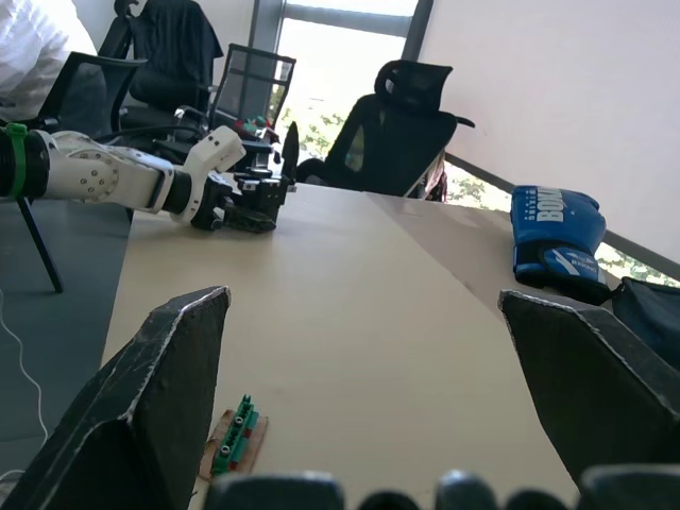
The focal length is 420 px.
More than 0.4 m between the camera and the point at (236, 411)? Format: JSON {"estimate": false}
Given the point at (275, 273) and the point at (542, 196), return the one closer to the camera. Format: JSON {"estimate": "point at (275, 273)"}
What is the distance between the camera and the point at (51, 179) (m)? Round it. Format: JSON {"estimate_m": 0.37}
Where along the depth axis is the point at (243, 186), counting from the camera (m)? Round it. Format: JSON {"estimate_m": 0.51}
